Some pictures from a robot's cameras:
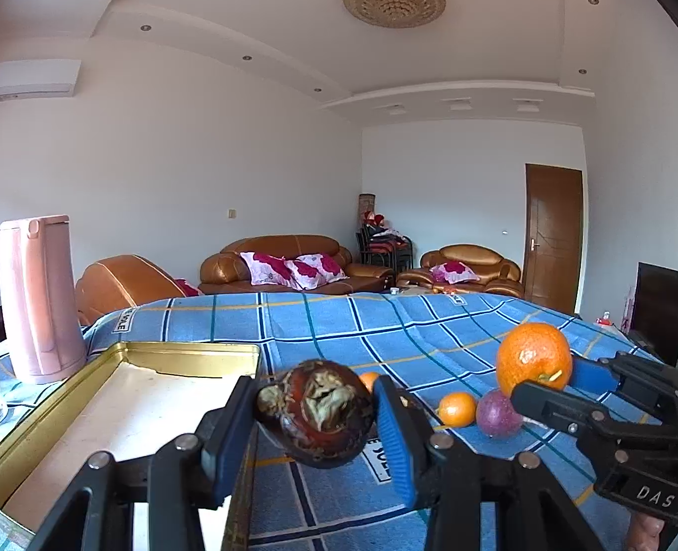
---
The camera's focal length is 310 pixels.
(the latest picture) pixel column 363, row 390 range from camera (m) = 0.10
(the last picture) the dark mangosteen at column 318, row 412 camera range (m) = 0.09
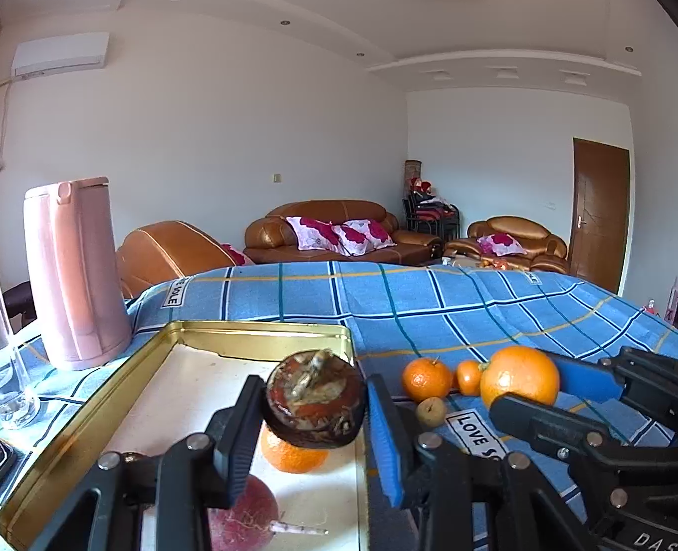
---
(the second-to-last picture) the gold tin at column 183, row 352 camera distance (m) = 0.32
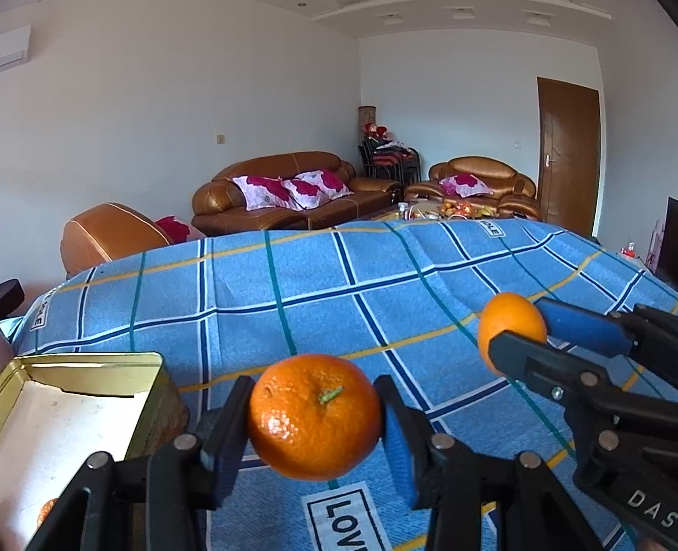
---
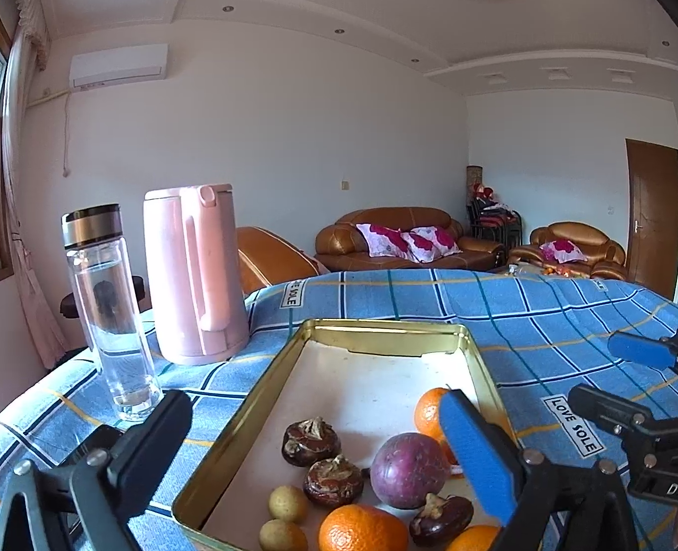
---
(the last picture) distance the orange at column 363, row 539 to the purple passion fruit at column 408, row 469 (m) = 0.05
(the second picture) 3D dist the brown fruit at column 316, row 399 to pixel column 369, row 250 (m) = 2.77
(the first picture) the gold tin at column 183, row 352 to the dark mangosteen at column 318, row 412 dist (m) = 0.29
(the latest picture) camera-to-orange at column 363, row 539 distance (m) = 0.10
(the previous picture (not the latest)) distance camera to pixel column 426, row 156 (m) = 3.87
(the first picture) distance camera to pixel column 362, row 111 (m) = 4.06
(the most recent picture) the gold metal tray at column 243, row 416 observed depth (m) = 0.20
